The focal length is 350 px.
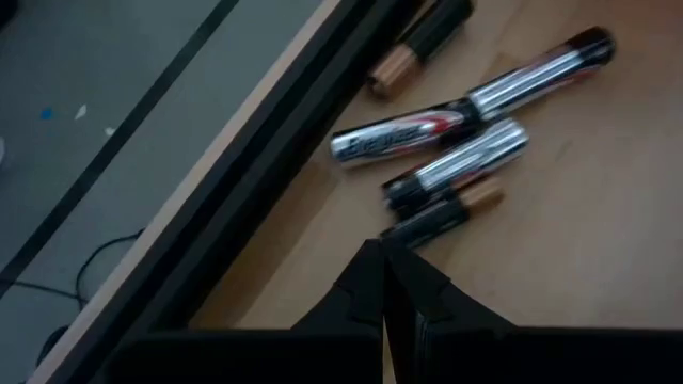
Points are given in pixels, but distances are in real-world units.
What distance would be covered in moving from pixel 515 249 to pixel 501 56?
73mm

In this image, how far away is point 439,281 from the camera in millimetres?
75

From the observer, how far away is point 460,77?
13.1 centimetres

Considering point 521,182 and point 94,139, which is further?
point 94,139

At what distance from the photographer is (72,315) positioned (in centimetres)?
108.5

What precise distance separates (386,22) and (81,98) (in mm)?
1605

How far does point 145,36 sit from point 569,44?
159.3 cm

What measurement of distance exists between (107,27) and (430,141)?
174.6 centimetres

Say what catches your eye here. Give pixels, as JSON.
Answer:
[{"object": "dark battery", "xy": [397, 235]}]

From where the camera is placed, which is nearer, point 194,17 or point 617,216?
point 617,216

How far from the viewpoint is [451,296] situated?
68 mm

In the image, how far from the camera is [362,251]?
3.71 inches

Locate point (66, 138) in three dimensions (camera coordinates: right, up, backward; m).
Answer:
(-1.041, 0.214, -1.284)

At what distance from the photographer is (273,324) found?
0.121 m

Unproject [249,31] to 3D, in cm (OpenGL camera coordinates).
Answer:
(-34.0, 58.9, -123.7)

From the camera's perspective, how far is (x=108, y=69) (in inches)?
52.44

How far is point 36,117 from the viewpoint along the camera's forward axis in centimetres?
134.0
